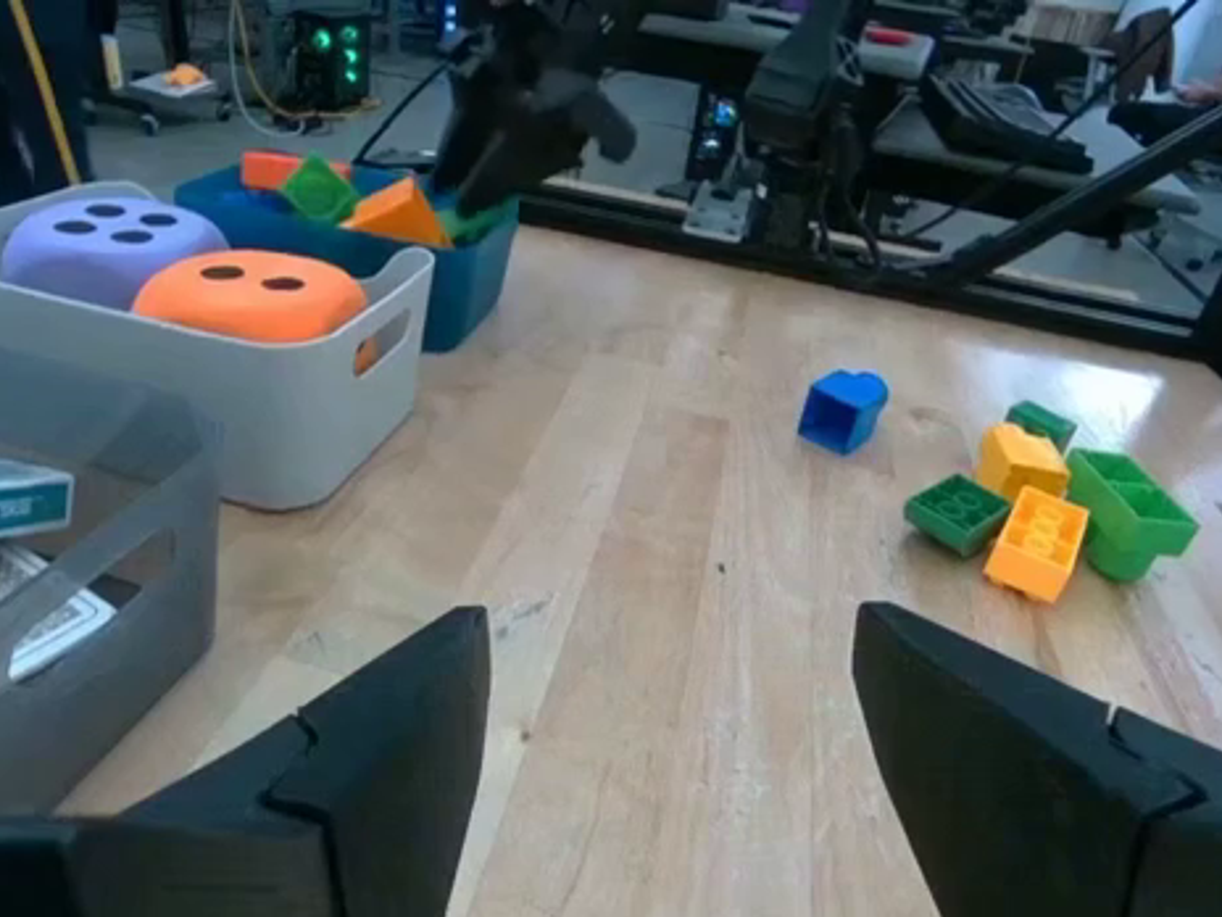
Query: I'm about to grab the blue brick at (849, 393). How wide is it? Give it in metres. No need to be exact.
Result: 0.04
